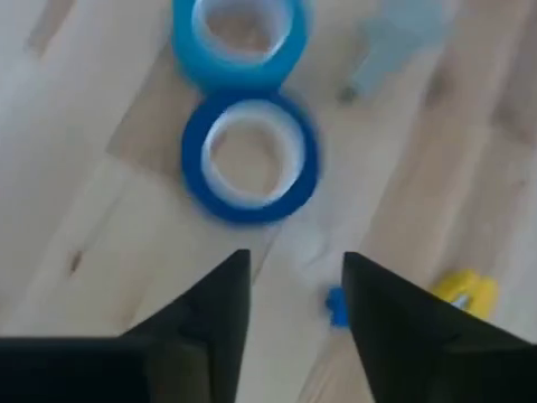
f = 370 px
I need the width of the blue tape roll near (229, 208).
Something like 6.1 centimetres.
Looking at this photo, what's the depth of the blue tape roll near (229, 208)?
Roughly 15.4 centimetres from the viewpoint.
